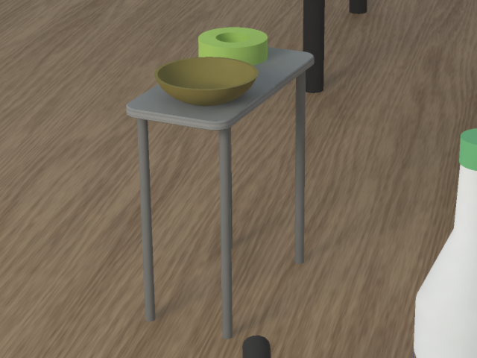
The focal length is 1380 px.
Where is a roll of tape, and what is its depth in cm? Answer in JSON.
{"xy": [234, 44], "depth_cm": 126.6}
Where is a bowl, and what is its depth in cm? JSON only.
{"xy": [206, 78], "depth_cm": 121.3}
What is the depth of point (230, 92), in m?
1.148
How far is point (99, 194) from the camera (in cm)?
153.0
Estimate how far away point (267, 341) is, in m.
1.084
